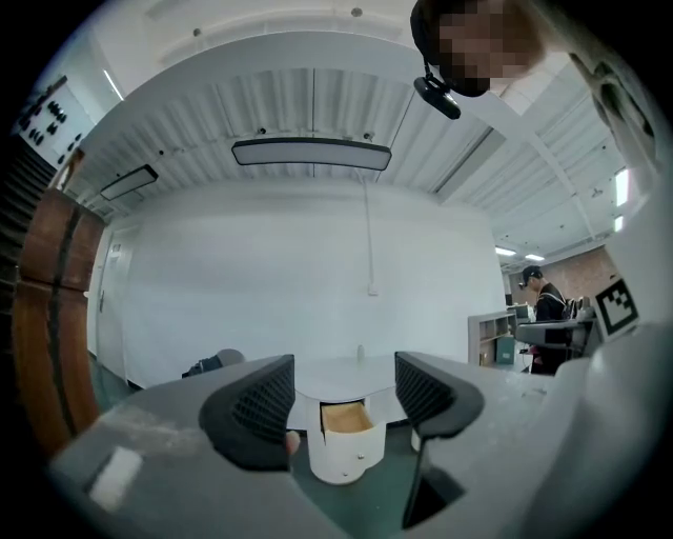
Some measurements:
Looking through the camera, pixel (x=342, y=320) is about 4.1 feet away.
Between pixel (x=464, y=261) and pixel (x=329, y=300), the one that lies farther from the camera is pixel (x=464, y=261).
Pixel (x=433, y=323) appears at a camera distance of 4.4 feet.
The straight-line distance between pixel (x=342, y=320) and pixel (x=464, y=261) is 4.9 feet.
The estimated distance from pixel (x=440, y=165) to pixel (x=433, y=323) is 5.2 feet.
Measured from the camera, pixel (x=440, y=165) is 4.2 feet away.
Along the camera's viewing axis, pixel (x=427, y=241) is 5.0 feet out.
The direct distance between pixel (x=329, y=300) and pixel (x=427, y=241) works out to 3.8 feet.
